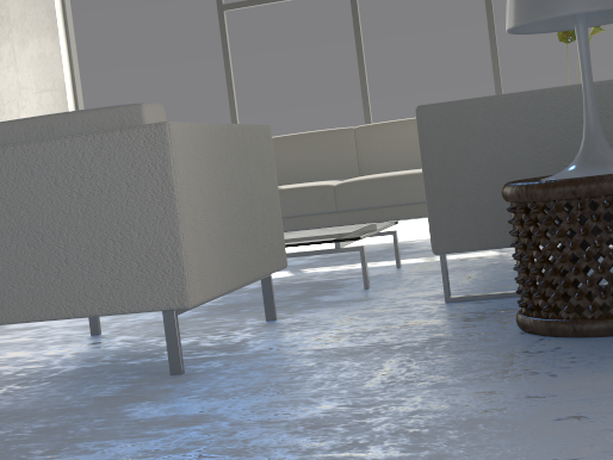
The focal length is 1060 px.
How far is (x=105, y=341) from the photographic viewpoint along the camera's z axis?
3222 mm

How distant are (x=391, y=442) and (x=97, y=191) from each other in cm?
112

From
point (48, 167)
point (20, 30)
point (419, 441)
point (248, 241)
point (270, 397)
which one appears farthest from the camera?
point (20, 30)

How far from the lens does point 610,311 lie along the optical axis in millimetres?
2322

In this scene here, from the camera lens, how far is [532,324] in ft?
8.01

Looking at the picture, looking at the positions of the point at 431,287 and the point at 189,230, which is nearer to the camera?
the point at 189,230

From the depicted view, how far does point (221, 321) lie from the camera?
133 inches

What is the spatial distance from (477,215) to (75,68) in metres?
5.86

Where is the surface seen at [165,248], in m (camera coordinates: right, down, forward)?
(-0.33, 0.04, 2.46)

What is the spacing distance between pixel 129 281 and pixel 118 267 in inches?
1.7

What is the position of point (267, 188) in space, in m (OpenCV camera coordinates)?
(-0.11, -0.12, 3.10)

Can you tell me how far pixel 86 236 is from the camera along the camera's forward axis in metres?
2.51

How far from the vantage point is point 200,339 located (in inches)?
119

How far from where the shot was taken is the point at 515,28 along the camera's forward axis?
2586 millimetres

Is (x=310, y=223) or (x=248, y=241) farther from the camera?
(x=310, y=223)

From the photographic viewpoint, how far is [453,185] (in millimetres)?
3066

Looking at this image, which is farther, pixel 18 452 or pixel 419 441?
pixel 18 452

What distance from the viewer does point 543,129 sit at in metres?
2.98

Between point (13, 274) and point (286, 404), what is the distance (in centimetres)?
89

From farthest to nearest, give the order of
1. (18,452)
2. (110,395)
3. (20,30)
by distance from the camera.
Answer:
1. (20,30)
2. (110,395)
3. (18,452)

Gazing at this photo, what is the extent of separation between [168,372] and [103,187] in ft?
1.54

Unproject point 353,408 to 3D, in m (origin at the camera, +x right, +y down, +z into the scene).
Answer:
(0.09, 0.33, 1.94)

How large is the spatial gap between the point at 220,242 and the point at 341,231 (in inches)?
58.6
